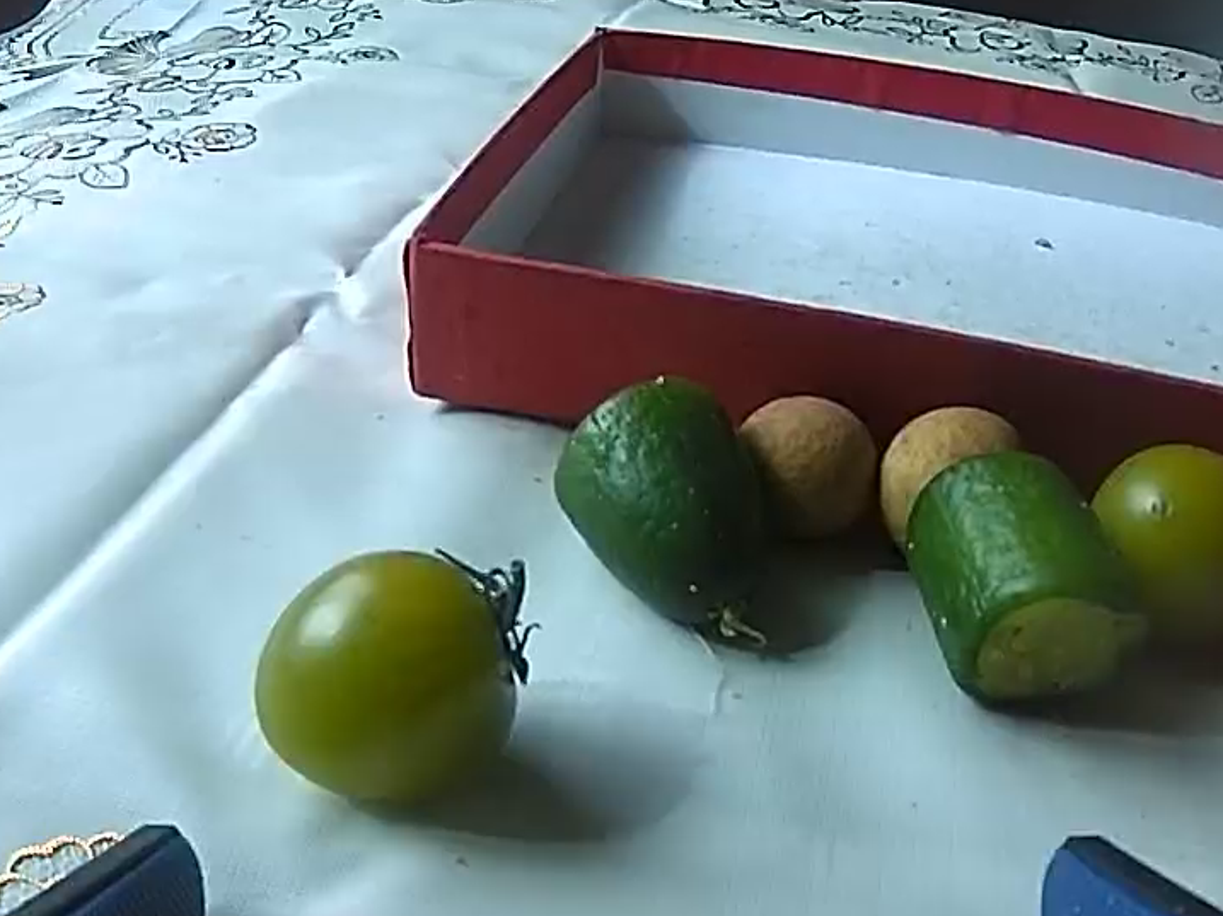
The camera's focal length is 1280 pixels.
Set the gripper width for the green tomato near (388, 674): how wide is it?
Approximately 3.3 centimeters.

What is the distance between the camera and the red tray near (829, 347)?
Approximately 22.0 centimeters.

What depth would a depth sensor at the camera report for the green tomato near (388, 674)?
Approximately 15.3 centimeters.

